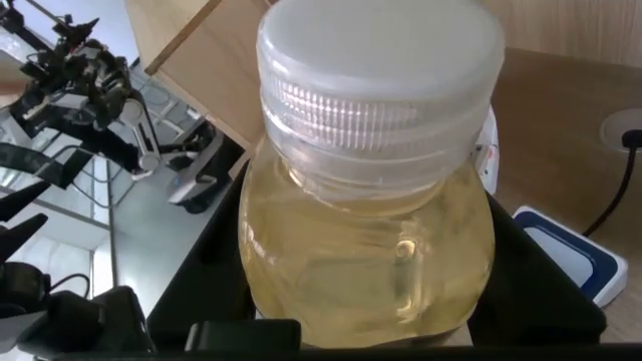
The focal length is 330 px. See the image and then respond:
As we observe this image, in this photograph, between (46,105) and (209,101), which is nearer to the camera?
(209,101)

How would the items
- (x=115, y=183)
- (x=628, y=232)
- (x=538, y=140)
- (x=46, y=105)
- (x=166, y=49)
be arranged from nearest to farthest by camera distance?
(x=628, y=232) < (x=538, y=140) < (x=166, y=49) < (x=46, y=105) < (x=115, y=183)

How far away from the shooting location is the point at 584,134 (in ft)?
1.275

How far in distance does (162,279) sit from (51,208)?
1.185m

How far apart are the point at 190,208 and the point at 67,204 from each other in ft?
4.543

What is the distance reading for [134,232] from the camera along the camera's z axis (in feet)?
8.256

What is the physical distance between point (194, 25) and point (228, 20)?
6.7 cm

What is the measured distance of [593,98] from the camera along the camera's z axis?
0.405 metres

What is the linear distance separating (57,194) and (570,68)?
334.6cm

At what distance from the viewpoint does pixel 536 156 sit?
1.333 feet

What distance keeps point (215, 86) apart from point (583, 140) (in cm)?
64.4

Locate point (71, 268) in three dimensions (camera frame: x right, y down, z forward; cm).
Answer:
(-190.0, 69.1, 246.8)

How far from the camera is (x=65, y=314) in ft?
1.415

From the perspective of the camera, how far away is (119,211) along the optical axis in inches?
112.84

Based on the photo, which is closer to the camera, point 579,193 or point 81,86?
point 579,193

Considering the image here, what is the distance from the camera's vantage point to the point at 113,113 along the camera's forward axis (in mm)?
1448

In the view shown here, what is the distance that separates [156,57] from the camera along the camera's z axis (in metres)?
0.622

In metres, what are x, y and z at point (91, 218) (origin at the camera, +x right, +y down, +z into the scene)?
(-1.862, 0.327, 2.638)

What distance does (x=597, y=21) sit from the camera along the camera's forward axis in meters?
0.369

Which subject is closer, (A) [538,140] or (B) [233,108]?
(A) [538,140]

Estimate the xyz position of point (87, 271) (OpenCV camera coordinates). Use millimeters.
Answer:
(-1816, 729, 2524)

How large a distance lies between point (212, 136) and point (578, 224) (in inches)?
76.90

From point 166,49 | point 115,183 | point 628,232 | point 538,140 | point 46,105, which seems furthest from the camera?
point 115,183
